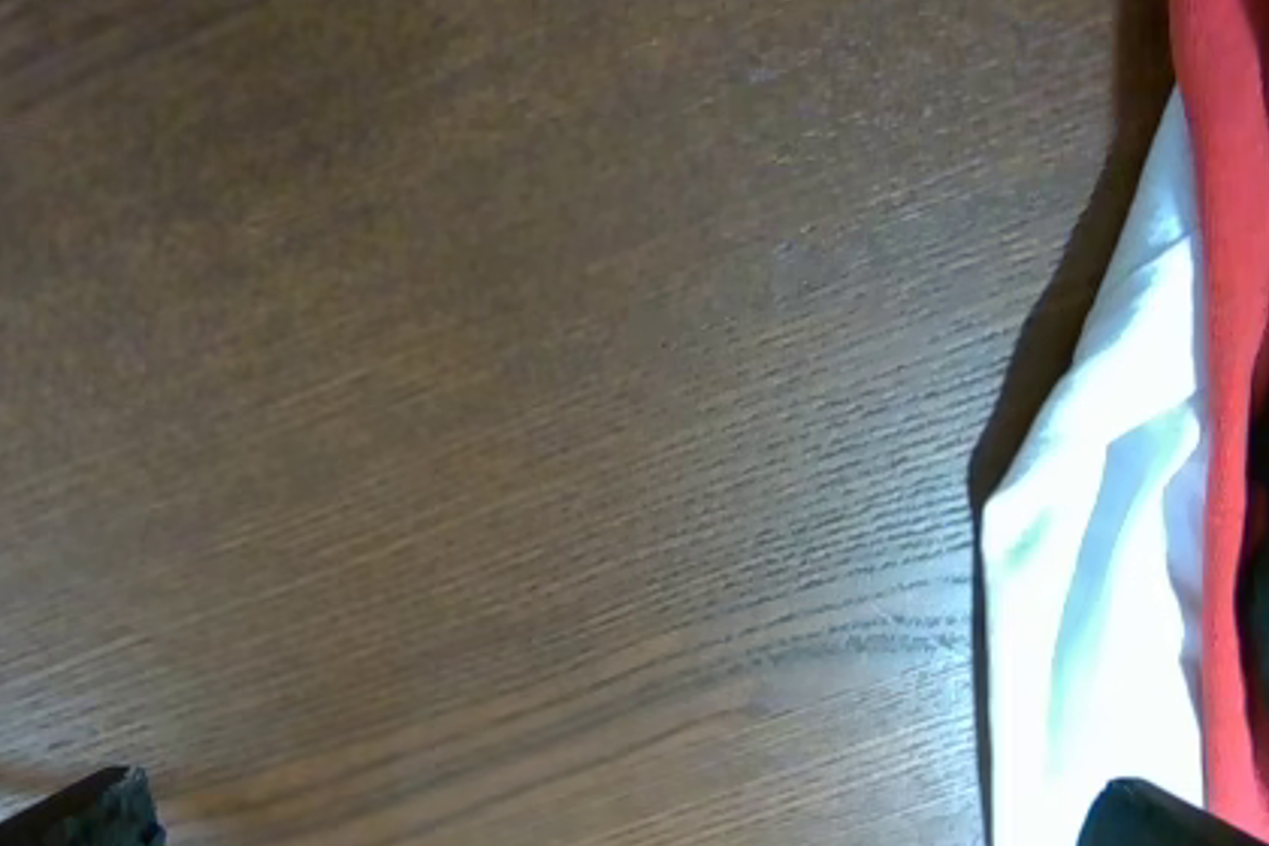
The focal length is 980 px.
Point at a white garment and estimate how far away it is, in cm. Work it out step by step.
Location: (1095, 512)
Edge pixels: (983, 548), (1200, 553)
Apparent size = √((1200 - 983)² + (553 - 548)²) = 217 px
True size ≈ 4.6 cm
Distance from the camera = focal length · true size / apparent size = 980 · 4.6 / 217 = 20.8 cm
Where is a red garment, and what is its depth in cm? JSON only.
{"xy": [1228, 34], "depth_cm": 17.3}
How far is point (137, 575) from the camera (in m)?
0.213
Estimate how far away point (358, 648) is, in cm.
22.0
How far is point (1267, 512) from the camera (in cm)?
20.1
